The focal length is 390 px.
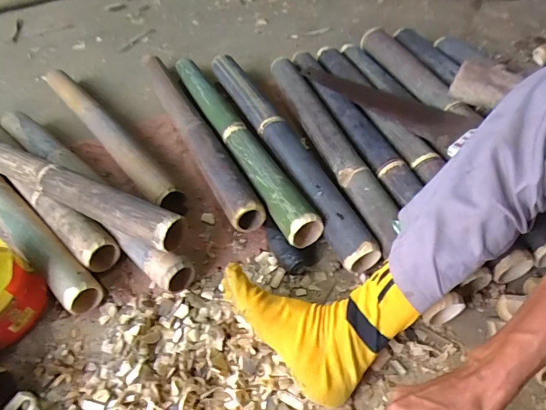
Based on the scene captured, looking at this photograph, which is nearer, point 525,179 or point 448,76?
point 525,179

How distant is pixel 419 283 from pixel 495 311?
0.578 feet

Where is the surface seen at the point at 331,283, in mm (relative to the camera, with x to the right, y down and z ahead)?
(88, 118, 577)

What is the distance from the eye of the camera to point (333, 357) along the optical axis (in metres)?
0.451

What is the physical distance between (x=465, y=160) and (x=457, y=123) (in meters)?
0.267

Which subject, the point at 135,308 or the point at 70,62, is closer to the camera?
the point at 135,308

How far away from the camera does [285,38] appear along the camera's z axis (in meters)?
1.122

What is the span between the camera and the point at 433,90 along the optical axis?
2.430 feet

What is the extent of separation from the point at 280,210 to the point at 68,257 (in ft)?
1.080

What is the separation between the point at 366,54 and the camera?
902mm

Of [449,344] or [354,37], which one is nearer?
[449,344]

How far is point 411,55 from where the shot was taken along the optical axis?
32.92 inches

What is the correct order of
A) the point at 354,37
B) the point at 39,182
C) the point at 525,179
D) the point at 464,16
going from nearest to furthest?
the point at 525,179, the point at 39,182, the point at 464,16, the point at 354,37

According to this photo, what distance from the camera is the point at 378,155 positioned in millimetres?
659

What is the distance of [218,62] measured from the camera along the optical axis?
94.8 cm

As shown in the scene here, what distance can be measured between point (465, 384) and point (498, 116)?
0.284m

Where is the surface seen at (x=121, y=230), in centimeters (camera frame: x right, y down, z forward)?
(-22.5, 3.8, 57.2)

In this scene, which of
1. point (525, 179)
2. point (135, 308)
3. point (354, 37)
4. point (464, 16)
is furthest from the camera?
point (354, 37)

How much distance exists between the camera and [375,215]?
22.44 inches

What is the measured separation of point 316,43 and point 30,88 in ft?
2.710

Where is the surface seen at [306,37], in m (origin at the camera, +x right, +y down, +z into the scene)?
(0.096, -0.476, 1.095)

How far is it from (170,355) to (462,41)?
2.994 feet

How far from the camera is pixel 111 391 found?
0.493 metres
